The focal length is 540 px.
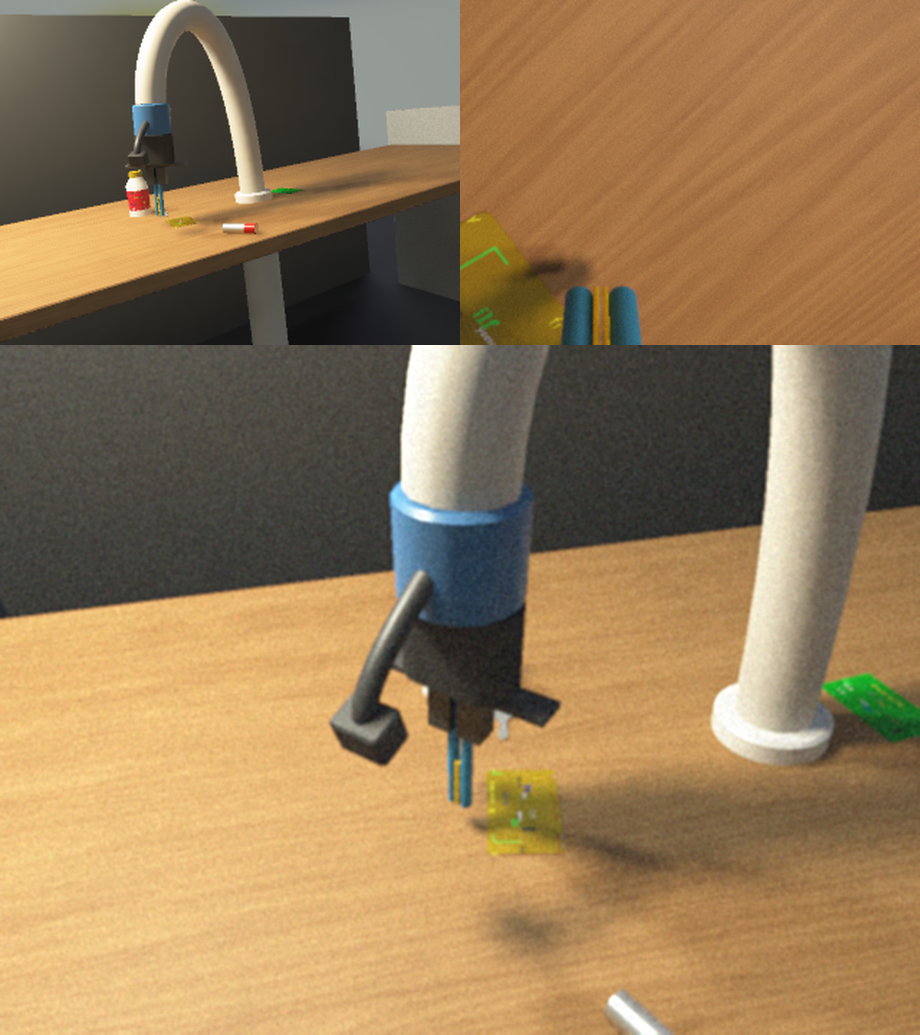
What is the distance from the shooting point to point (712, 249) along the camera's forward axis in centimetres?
16.6

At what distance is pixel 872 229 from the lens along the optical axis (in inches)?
6.85

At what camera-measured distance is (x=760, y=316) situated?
178mm

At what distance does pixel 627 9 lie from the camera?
133mm

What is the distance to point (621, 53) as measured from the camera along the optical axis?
137 millimetres

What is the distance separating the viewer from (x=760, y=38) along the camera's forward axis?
0.473 ft

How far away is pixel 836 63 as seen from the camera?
15.1cm

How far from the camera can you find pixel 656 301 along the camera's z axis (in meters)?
0.169
